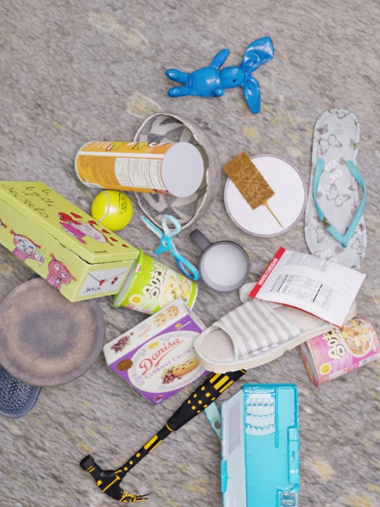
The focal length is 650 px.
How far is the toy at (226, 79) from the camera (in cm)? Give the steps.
Opposite edges: (167, 94), (270, 38)
Actual size parallel to the image plane ≈ 18.3 cm
Size in pixels = √((270 - 167)² + (94 - 38)²) = 117 px
Distance = focal length · actual size / size in pixels = 650 · 18.3 / 117 = 101.7 cm
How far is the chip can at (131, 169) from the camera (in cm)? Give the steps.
Opposite edges: (74, 167), (204, 170)
Actual size parallel to the image plane ≈ 19.1 cm
Size in pixels = √((204 - 74)² + (170 - 167)²) = 130 px
Distance = focal length · actual size / size in pixels = 650 · 19.1 / 130 = 95.5 cm
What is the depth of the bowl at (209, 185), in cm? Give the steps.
Opposite edges: (182, 116), (182, 229)
Actual size parallel to the image plane ≈ 17.4 cm
Size in pixels = 229 - 116 = 113 px
Distance = focal length · actual size / size in pixels = 650 · 17.4 / 113 = 100.1 cm
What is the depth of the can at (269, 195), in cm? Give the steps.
Opposite edges: (264, 154), (264, 237)
Actual size parallel to the image plane ≈ 13.1 cm
Size in pixels = 237 - 154 = 83 px
Distance = focal length · actual size / size in pixels = 650 · 13.1 / 83 = 102.6 cm
